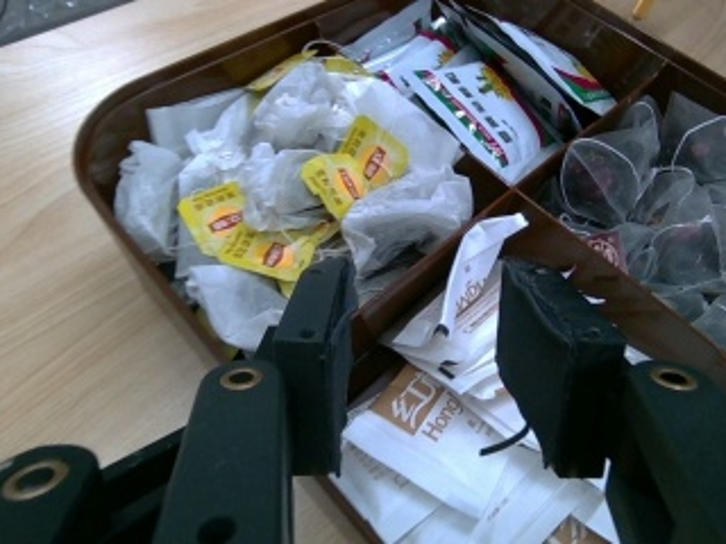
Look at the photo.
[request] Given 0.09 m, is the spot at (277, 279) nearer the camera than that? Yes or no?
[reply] no
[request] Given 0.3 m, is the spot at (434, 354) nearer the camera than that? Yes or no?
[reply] yes
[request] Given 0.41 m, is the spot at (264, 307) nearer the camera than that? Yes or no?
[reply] yes
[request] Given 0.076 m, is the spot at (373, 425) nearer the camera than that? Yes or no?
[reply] no
